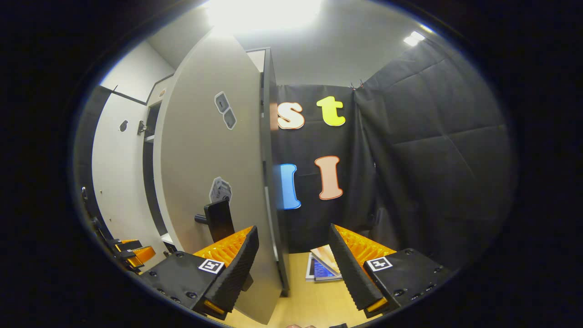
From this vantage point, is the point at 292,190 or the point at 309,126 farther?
the point at 309,126

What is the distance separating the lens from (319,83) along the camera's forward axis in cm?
107.8

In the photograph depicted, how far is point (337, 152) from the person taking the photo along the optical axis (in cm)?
93.6

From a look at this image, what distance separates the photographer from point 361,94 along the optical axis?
3.063ft

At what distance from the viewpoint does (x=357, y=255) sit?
3.12 inches

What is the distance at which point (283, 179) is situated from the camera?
0.749 metres

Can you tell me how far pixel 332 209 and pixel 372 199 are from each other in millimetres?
290

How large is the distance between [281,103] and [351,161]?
0.685m

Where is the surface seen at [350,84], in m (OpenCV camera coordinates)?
(0.551, -0.896, 1.083)

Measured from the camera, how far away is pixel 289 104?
37.72 inches

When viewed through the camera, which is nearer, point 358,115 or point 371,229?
point 371,229

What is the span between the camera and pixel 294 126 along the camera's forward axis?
90.3 cm

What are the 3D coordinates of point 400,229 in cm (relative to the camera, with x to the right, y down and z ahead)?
(62.0, 40.0, 58.2)

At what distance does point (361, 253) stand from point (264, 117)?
0.336m

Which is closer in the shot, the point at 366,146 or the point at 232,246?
the point at 232,246

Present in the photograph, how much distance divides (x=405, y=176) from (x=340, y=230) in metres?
0.702

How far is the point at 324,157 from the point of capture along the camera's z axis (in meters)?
0.911

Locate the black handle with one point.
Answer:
(218, 218)
